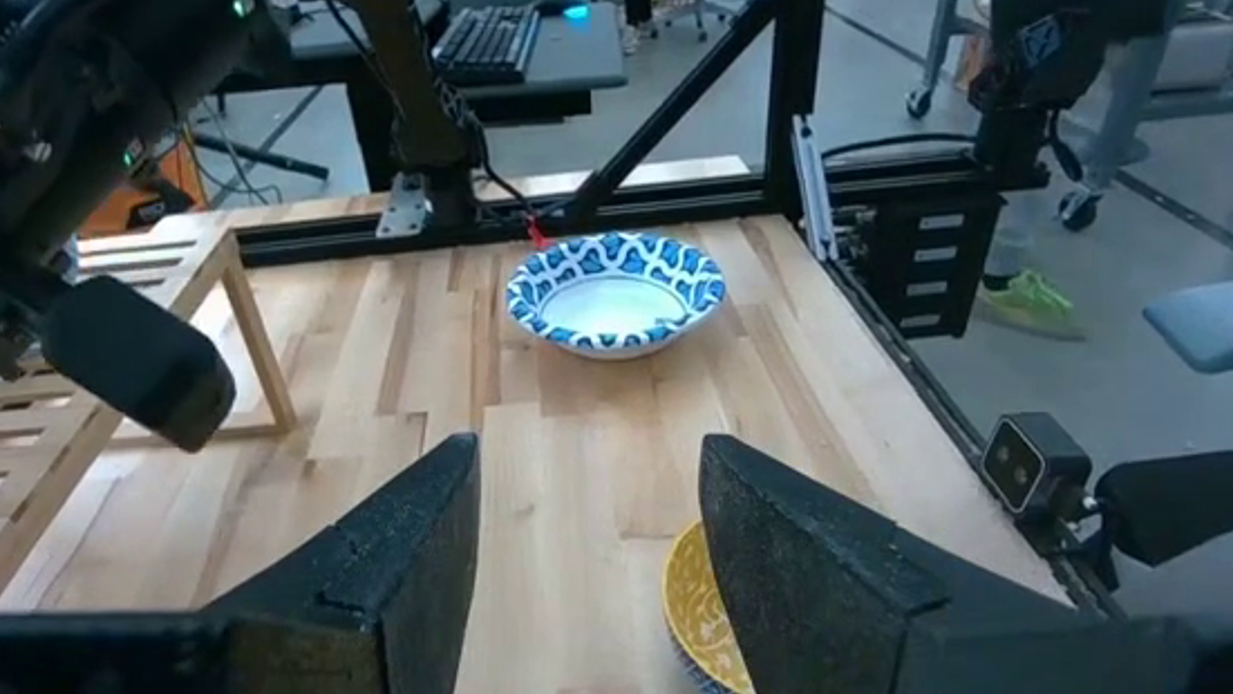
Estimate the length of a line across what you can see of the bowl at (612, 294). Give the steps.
Physical span: about 18.0 cm
Edge pixels: (506, 296), (723, 296)
Span in the image = 723 - 506 = 217 px
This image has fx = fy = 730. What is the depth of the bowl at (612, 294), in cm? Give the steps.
Distance from the camera = focal length * physical span / span in the image = 730 * 18.0 / 217 = 60.6 cm
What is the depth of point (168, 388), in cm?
17.4
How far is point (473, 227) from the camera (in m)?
0.800
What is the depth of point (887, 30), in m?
3.793
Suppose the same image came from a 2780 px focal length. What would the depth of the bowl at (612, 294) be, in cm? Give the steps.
Distance from the camera = focal length * physical span / span in the image = 2780 * 18.0 / 217 = 230.6 cm
